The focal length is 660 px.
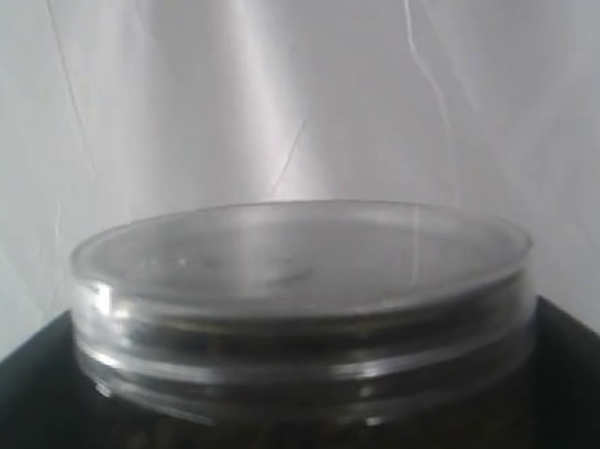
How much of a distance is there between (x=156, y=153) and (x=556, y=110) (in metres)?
0.36

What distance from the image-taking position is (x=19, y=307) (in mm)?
703

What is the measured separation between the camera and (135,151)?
0.63m

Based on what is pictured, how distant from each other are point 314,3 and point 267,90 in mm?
89

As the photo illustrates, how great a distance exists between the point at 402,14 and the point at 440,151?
0.13 m

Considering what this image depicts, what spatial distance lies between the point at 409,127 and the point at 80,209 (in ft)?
1.09

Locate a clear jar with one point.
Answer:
[304, 325]

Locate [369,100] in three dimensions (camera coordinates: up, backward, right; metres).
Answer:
(0.113, -0.593, 0.063)

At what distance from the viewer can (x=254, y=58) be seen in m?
0.59

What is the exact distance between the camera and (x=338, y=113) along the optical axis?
599 millimetres

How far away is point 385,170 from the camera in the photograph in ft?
1.99

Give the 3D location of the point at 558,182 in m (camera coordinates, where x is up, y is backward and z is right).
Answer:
(0.037, -0.584, 0.226)

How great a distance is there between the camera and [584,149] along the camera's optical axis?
575mm

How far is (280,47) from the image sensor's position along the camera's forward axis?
0.59m

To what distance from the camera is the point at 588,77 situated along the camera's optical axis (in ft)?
1.85
